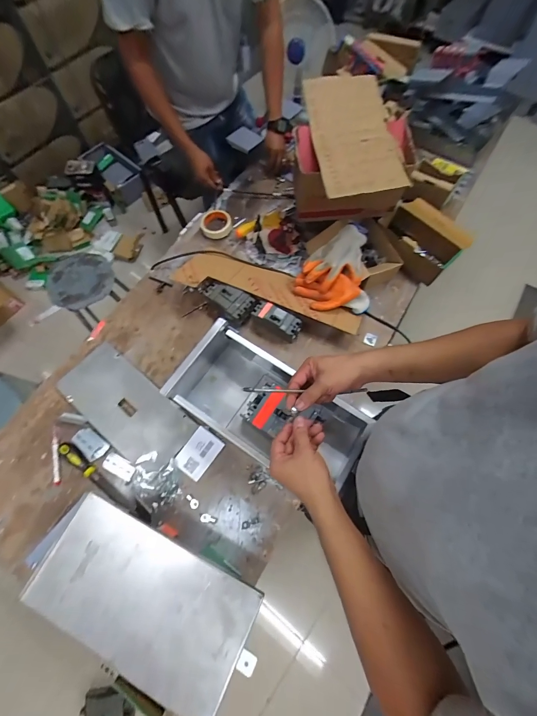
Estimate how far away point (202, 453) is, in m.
0.708
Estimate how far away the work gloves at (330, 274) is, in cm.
83.3
